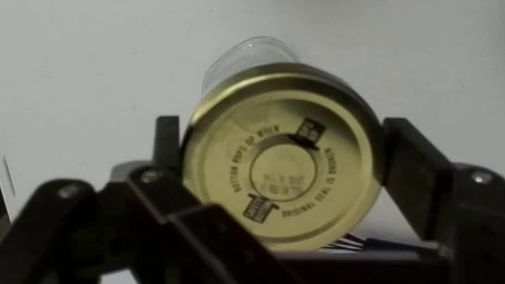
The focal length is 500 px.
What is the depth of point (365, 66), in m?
0.414
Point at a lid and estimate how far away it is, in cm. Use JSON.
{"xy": [284, 133], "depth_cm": 16.3}
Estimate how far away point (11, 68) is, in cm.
45.2
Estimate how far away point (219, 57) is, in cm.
42.7
